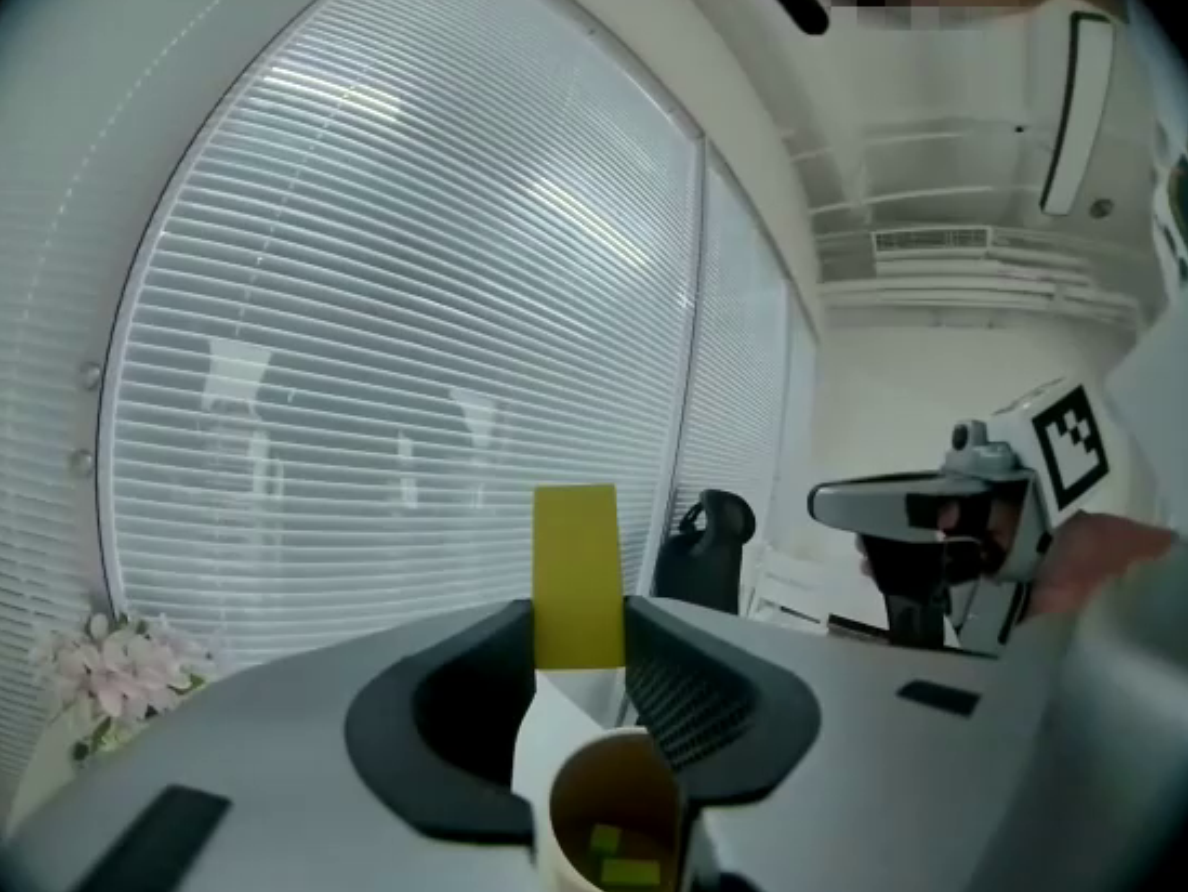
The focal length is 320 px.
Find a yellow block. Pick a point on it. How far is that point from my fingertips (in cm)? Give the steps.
Where the fingertips would meet: pixel (604, 599), depth ≈ 11.0 cm
Yellow block: pixel (578, 572), depth ≈ 10.8 cm
Ahead = object depth - fingertip depth = 10.8 - 11.0 = -0.2 cm
Right of the fingertips ≈ -0.9 cm
Down from the fingertips ≈ -1.1 cm
Distance = √(ahead² + right² + down²) = √((-0.2)² + (-0.9)² + (-1.1)²) = 1.4 cm
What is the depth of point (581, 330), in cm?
62.2
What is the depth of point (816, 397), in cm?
257.7
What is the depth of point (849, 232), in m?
2.062
